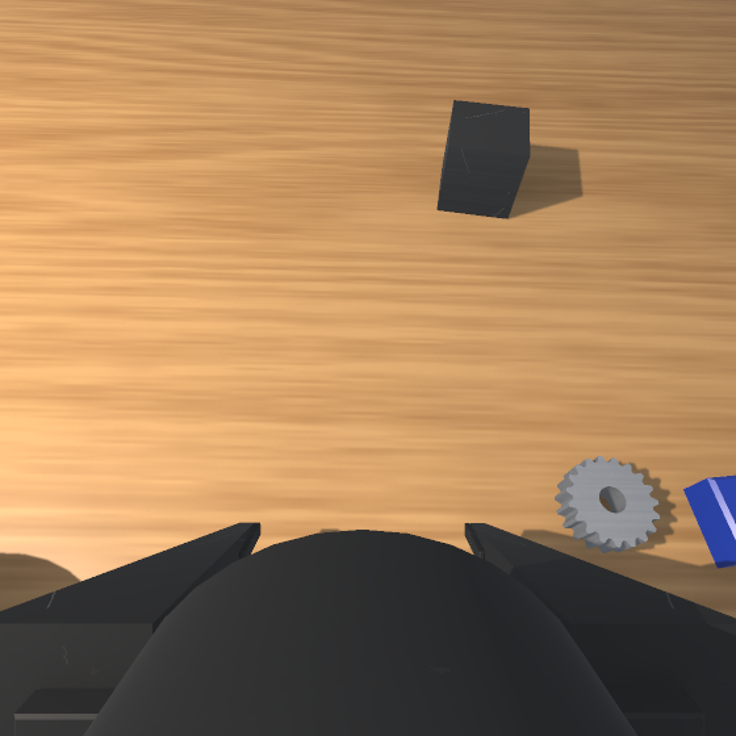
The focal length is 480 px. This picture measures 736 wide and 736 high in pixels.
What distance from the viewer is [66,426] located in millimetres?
197

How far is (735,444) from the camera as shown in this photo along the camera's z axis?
0.20 metres

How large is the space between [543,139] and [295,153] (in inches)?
6.07

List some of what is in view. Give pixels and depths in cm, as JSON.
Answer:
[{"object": "gear", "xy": [619, 498], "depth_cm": 17.7}, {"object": "cube", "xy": [484, 159], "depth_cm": 23.4}]

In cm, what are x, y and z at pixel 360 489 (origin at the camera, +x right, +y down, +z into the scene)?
(-0.3, 4.7, 18.6)

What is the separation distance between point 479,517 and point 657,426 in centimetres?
8.9

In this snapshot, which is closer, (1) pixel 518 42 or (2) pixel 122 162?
(2) pixel 122 162

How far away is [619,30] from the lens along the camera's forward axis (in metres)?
0.37

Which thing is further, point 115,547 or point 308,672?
point 115,547

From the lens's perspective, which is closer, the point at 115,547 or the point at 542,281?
the point at 115,547

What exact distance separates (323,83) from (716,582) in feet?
1.14

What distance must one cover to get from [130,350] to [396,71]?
26.4 cm

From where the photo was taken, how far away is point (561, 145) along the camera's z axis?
0.30 meters

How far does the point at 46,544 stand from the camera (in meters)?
0.17

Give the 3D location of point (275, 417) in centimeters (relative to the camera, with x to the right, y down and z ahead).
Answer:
(-3.9, 2.1, 20.0)

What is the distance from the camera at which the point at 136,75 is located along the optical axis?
32.5cm

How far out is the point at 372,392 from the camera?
20.7cm

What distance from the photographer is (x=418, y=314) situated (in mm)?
229
